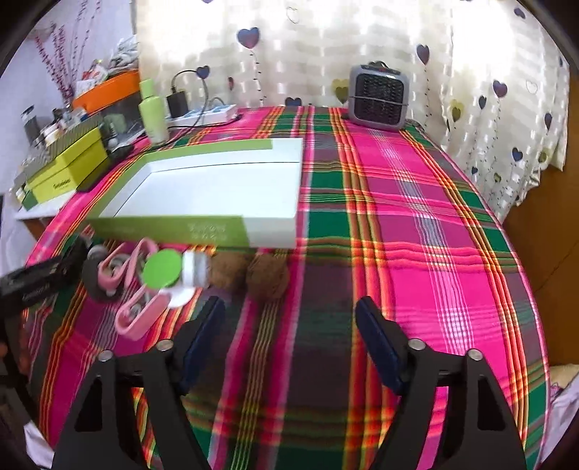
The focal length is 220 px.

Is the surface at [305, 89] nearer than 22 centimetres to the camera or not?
no

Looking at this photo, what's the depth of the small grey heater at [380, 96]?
32.2 centimetres

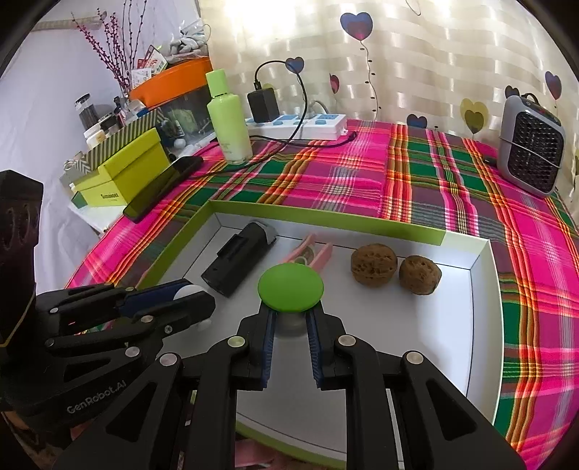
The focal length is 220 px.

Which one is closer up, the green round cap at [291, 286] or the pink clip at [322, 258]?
the green round cap

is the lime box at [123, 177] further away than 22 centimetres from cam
yes

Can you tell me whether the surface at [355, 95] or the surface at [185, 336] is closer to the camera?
the surface at [185, 336]

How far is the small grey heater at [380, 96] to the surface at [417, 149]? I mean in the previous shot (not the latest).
12.2 centimetres

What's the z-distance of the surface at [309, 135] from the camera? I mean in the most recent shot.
33.5 centimetres

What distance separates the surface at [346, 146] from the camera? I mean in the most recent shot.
30.4 centimetres

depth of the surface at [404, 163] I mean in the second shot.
24.8 centimetres

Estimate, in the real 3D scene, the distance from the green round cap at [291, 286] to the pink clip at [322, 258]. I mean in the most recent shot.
5.3 centimetres

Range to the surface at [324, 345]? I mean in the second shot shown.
7.6 centimetres

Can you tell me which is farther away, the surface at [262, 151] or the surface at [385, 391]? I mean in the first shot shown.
the surface at [262, 151]

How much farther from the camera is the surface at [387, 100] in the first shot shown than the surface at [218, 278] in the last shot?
16.8 centimetres

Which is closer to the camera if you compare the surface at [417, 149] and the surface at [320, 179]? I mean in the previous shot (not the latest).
the surface at [320, 179]

